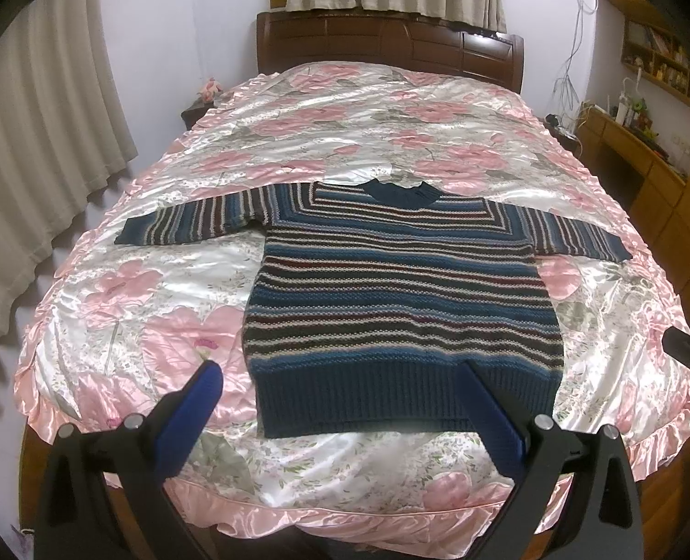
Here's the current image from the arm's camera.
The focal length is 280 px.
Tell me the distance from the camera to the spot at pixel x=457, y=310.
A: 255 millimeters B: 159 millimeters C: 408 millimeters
C: 408 millimeters
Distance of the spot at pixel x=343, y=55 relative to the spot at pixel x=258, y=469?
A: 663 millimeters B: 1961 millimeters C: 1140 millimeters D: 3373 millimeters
B: 1961 millimeters
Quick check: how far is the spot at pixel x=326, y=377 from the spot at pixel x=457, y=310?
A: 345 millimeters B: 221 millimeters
B: 221 millimeters
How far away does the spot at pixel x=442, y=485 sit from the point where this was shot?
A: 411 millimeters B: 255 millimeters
B: 255 millimeters
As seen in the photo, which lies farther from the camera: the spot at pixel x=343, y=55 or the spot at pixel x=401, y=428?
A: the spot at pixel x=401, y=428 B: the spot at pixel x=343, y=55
B: the spot at pixel x=343, y=55
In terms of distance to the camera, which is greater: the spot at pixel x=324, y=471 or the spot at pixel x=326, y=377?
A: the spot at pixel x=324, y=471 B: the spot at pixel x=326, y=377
B: the spot at pixel x=326, y=377
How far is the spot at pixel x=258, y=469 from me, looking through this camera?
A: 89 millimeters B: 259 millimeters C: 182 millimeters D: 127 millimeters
B: 259 millimeters
